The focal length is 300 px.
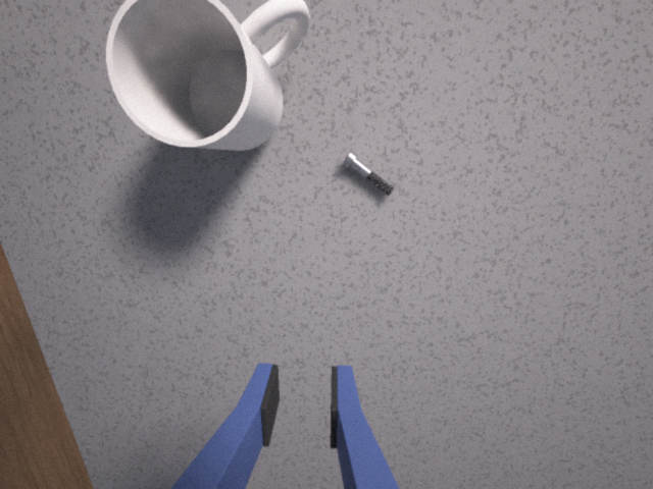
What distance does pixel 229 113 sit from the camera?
23.6 centimetres

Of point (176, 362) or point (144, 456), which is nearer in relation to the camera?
point (176, 362)

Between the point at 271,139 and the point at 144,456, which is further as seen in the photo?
the point at 144,456

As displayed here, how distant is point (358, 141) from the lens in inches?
9.52

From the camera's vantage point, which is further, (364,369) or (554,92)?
(364,369)

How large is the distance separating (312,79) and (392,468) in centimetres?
39.2

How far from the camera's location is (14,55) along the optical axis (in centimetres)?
23.3

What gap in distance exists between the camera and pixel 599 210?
0.821 feet

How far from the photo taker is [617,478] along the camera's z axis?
327 mm

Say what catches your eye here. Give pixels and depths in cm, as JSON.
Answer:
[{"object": "mug", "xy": [201, 69], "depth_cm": 22.8}, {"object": "bolt", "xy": [367, 172], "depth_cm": 23.8}]

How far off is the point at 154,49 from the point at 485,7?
222 mm

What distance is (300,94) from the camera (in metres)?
0.234

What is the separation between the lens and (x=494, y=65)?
224mm

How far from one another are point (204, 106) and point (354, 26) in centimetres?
12.6

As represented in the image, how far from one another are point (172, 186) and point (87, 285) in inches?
5.17

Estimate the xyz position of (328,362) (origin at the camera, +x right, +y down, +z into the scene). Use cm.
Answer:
(0.2, 11.6, 29.9)

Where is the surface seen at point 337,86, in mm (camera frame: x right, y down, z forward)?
(8, -120, 231)

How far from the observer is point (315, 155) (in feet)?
0.807
